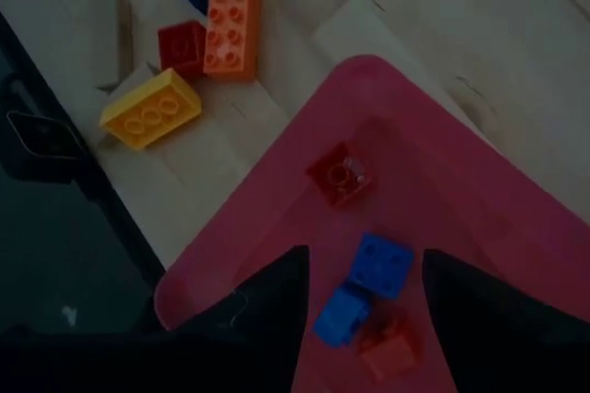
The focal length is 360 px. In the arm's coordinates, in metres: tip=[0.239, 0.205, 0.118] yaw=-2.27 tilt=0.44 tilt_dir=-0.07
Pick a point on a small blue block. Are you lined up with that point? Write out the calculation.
Small blue block: at (382, 262)
Going straight down, the gripper lands at: (404, 225)
Error right in the picture ~ -0.011 m
Error up in the picture ~ -0.021 m
Picture right, in the arm's axes = (cos(yaw), sin(yaw)) = (cos(-2.27), sin(-2.27)) = (-0.644, -0.765)
Picture up, in the arm's axes = (-sin(yaw), cos(yaw)) = (0.765, -0.644)
Move = error right * picture right + error up * picture up = -0.011 * (-0.644, -0.765) + (-0.021) * (0.765, -0.644) = (-0.009, 0.022) m
Goal = tip + move = (0.239, 0.205) + (-0.009, 0.022) = (0.230, 0.227) m
Distance to move = sqrt((-0.009)**2 + 0.022**2) = 0.024 m
Lined up (within 0.02 m)? 0.024 >= 0.02, so no
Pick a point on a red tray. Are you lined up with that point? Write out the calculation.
Red tray: at (450, 201)
Going straight down, the gripper lands at: (404, 225)
Error right in the picture ~ 0.028 m
Error up in the picture ~ 0.016 m
Picture right, in the arm's axes = (cos(yaw), sin(yaw)) = (cos(-2.27), sin(-2.27)) = (-0.644, -0.765)
Picture up, in the arm's axes = (-sin(yaw), cos(yaw)) = (0.765, -0.644)
Move = error right * picture right + error up * picture up = 0.028 * (-0.644, -0.765) + 0.016 * (0.765, -0.644) = (-0.006, -0.032) m
Goal = tip + move = (0.239, 0.205) + (-0.006, -0.032) = (0.233, 0.173) m
Distance to move = sqrt((-0.006)**2 + (-0.032)**2) = 0.033 m
Lined up (within 0.02 m)? 0.033 >= 0.02, so no
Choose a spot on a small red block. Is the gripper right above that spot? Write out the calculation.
Small red block: at (181, 37)
Going straight down, the gripper lands at: (404, 225)
Error right in the picture ~ -0.157 m
Error up in the picture ~ 0.133 m
Picture right, in the arm's axes = (cos(yaw), sin(yaw)) = (cos(-2.27), sin(-2.27)) = (-0.644, -0.765)
Picture up, in the arm's axes = (-sin(yaw), cos(yaw)) = (0.765, -0.644)
Move = error right * picture right + error up * picture up = -0.157 * (-0.644, -0.765) + 0.133 * (0.765, -0.644) = (0.203, 0.034) m
Goal = tip + move = (0.239, 0.205) + (0.203, 0.034) = (0.442, 0.239) m
Distance to move = sqrt(0.203**2 + 0.034**2) = 0.206 m
Lined up (within 0.02 m)? 0.206 >= 0.02, so no
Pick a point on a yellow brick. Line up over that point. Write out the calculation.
Yellow brick: at (162, 104)
Going straight down, the gripper lands at: (404, 225)
Error right in the picture ~ -0.169 m
Error up in the picture ~ 0.085 m
Picture right, in the arm's axes = (cos(yaw), sin(yaw)) = (cos(-2.27), sin(-2.27)) = (-0.644, -0.765)
Picture up, in the arm's axes = (-sin(yaw), cos(yaw)) = (0.765, -0.644)
Move = error right * picture right + error up * picture up = -0.169 * (-0.644, -0.765) + 0.085 * (0.765, -0.644) = (0.174, 0.075) m
Goal = tip + move = (0.239, 0.205) + (0.174, 0.075) = (0.413, 0.280) m
Distance to move = sqrt(0.174**2 + 0.075**2) = 0.189 m
Lined up before the move (within 0.02 m)? 0.189 >= 0.02, so no
